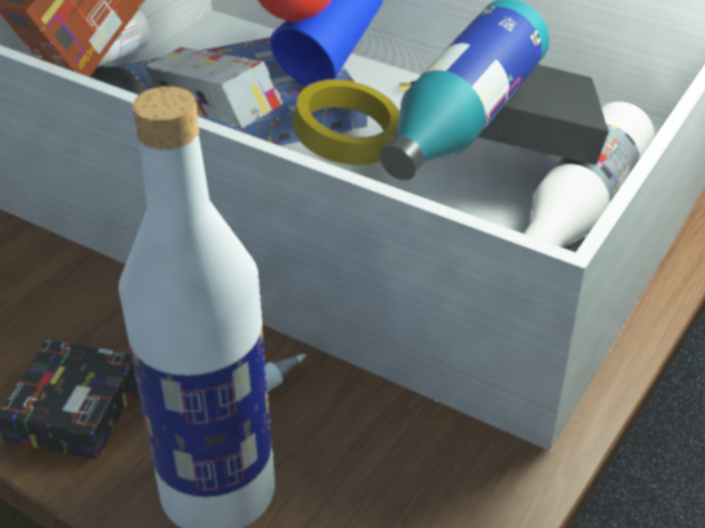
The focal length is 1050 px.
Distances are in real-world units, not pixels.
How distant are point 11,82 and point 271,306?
0.871 ft

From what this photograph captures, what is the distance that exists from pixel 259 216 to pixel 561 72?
0.358m

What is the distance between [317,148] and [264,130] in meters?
0.079

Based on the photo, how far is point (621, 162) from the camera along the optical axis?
90.0cm

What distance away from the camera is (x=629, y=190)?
2.211ft

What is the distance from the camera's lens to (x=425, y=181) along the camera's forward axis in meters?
0.962

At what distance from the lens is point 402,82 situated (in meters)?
1.074

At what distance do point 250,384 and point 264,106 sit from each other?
0.309 metres

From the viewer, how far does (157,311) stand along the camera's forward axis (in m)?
0.556

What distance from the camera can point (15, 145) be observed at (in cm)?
86.6

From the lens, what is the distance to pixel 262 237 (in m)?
0.763

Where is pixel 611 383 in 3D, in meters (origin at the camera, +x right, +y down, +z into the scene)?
(0.193, 0.089, 0.776)

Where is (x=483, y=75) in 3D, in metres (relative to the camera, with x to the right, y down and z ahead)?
(0.098, -0.141, 0.779)

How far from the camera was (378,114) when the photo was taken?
980mm
